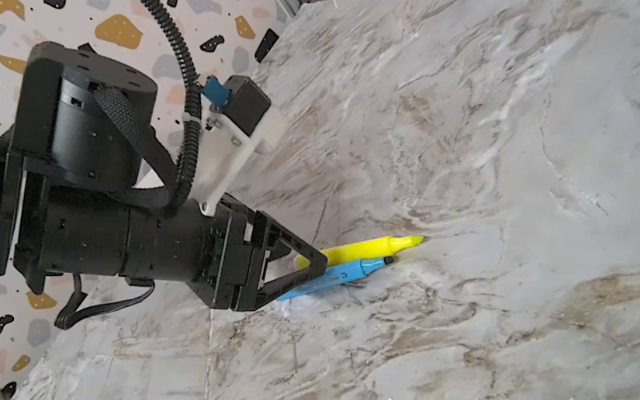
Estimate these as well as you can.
Input: whether the spot at x=178, y=332 is farther from the viewer than the spot at x=596, y=167
True or false?
Output: True
Input: What's the distance from my viewpoint to the spot at x=246, y=97 in cm? No need to be exact.
Output: 37 centimetres
Input: camera to the spot at x=371, y=243 distance pls
Report lengths in cm. No need to be exact.
Output: 43 centimetres
Input: Please tell me the depth of the spot at x=290, y=167 as seen from the camera. Report lengths in cm. No need to be exact.
Output: 59 centimetres
Input: What depth would a depth sensor at the camera report for the spot at x=321, y=25 in cm? No need to be exact.
Output: 78 centimetres
